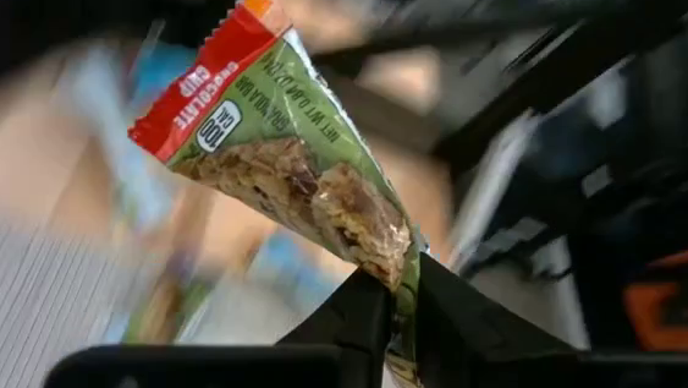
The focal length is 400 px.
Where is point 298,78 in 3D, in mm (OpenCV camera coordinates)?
(-10, -26, 90)

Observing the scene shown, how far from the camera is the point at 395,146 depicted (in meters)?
0.411

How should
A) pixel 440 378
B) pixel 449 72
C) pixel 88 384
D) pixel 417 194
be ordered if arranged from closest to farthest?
pixel 88 384 → pixel 440 378 → pixel 417 194 → pixel 449 72

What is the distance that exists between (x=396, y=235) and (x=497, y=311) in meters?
0.028

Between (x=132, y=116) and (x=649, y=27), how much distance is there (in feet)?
1.272

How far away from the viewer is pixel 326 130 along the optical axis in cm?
9.0

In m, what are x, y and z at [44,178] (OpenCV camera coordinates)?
(-0.175, -0.009, 0.240)

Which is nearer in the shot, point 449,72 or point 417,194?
point 417,194

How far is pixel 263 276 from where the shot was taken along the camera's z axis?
0.906 ft

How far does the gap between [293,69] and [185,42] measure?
0.906 feet

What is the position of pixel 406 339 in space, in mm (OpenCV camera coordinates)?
(15, 34, 91)

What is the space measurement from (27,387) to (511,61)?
410 mm

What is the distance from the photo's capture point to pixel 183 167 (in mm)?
94

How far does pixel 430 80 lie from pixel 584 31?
0.612 ft

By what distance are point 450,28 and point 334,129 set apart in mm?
271

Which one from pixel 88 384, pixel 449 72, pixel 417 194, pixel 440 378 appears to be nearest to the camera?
pixel 88 384

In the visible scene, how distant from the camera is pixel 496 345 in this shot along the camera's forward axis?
0.188 ft

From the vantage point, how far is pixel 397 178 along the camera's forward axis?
391 mm

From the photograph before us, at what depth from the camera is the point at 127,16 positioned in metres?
0.307

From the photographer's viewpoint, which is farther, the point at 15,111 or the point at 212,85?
the point at 15,111

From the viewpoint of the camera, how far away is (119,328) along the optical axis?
222 millimetres

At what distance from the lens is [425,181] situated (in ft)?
1.340

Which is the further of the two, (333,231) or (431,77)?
(431,77)
